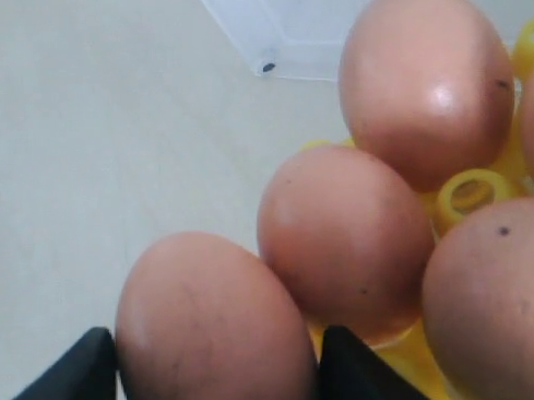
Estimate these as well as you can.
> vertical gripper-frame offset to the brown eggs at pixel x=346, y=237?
Offset is 2.6 cm up.
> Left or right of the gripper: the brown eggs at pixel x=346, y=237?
Hmm, right.
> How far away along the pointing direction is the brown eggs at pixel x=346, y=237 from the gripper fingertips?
1.0 cm in the pointing direction.
